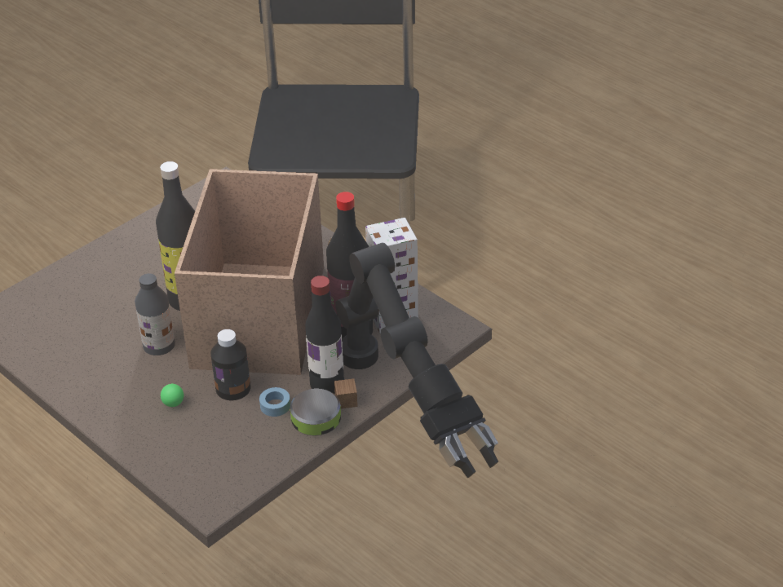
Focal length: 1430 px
From the camera's point of view, which is nearer: the bottle at column 324, row 338 or the point at column 694, row 60? the bottle at column 324, row 338
From the camera's point of view, which is nearer: the point at column 419, row 231 or the ball at column 172, row 395? the ball at column 172, row 395
Please determine how far apart the point at column 301, row 422 and the bottle at column 324, row 338 are. 0.15 m
Tell me the distance from the camera to the point at column 357, row 344. 2.50 m
Work out how far the point at column 325, row 368 is from the camera's viewpoint. 2.43 m
How far does the ball at column 172, row 395 sit from the point at column 179, row 358? 0.13 m
